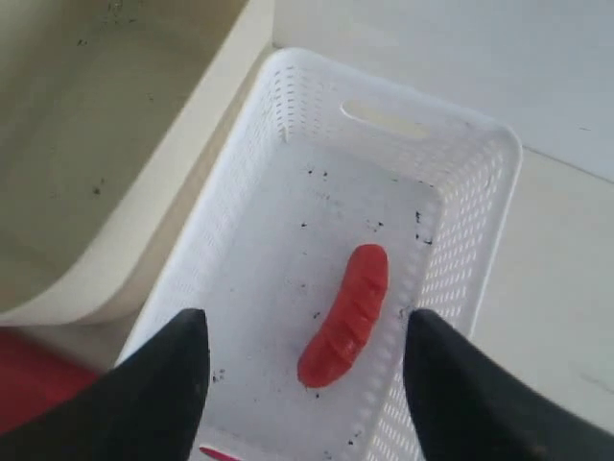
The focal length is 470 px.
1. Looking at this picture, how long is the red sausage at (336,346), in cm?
It measures roughly 9.3 centimetres.
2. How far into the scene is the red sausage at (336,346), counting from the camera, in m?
That's 0.280 metres.
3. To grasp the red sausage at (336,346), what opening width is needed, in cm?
Approximately 2.7 centimetres.
